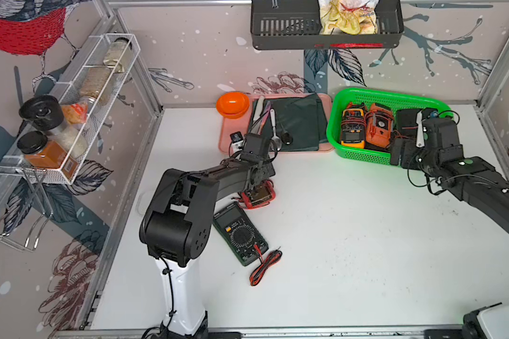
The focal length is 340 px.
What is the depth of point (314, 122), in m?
1.17
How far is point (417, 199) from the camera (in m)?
0.99
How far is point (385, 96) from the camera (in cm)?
113.7
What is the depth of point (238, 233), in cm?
89.9
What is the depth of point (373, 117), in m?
1.08
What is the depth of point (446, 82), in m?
1.23
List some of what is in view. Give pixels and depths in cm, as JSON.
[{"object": "green-edged black multimeter", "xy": [243, 239], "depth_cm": 88.4}, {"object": "orange bowl", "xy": [230, 105], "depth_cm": 117.2}]
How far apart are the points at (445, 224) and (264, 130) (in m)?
0.62
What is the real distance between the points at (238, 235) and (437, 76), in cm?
86.2
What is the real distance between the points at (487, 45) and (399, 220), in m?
0.65
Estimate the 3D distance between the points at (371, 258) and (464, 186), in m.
0.37
